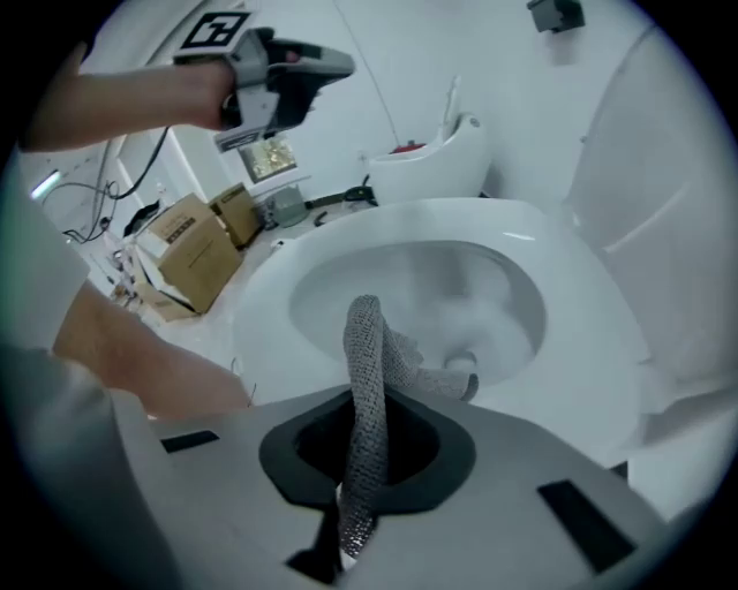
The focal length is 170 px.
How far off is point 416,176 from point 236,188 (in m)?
1.750

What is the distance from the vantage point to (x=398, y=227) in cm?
27.6

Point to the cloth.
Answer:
(367,370)

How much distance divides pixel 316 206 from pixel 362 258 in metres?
1.890

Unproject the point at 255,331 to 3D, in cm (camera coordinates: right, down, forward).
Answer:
(-13.6, 4.1, 17.7)

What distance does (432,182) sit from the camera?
31.03 inches

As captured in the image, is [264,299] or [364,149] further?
[364,149]

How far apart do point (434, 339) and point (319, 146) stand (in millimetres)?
1947

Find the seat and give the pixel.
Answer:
(582,335)

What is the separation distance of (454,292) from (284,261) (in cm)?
30.9

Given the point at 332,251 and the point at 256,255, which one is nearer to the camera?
the point at 332,251

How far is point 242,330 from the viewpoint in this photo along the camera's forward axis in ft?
0.581

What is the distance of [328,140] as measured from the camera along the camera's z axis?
1.307 metres

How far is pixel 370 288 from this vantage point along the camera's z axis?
32.5cm

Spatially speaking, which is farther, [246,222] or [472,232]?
[246,222]

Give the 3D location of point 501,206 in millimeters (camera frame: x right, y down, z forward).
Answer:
(206, -145, 229)

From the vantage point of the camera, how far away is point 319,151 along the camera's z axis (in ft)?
4.555

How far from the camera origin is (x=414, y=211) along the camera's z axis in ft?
0.908

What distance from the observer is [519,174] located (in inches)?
26.81
